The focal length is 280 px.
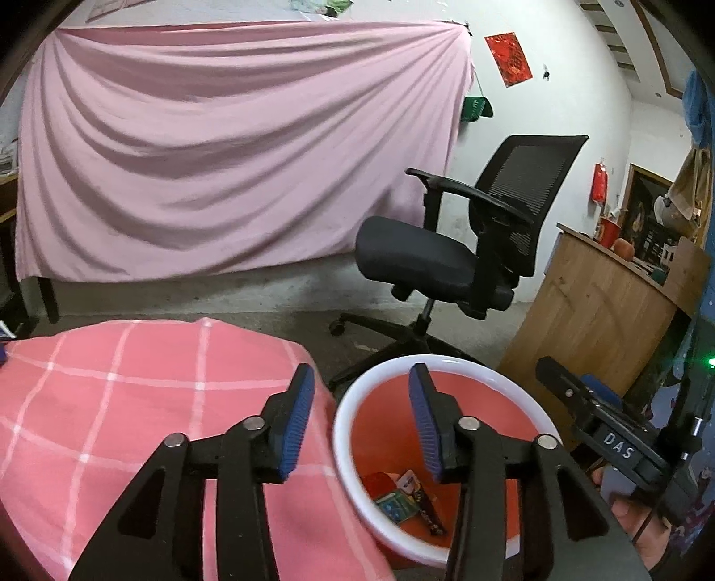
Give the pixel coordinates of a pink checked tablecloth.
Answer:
(125, 402)

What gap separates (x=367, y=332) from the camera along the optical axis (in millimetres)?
1172

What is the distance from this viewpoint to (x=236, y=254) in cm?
88.5

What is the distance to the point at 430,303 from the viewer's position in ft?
2.809

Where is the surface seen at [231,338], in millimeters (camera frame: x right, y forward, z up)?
(-141, 279, -41)

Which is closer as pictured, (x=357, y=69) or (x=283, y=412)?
(x=283, y=412)

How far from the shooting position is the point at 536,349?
0.644m

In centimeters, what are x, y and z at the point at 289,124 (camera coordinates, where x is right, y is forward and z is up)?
(-22.7, 73.8, 58.1)

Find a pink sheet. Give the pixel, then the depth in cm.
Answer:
(223, 148), 69.0 cm

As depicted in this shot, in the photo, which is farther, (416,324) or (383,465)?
(416,324)

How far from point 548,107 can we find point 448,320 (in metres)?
1.547

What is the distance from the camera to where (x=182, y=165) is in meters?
0.661

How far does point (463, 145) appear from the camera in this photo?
3.384ft

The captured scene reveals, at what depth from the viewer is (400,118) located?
857 millimetres

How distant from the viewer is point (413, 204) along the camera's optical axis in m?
1.054

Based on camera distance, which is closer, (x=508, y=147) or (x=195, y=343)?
(x=195, y=343)

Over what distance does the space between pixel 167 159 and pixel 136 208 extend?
195 mm

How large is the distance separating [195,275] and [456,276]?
2.784ft

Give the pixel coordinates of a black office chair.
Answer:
(464, 250)

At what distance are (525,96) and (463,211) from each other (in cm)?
87.0
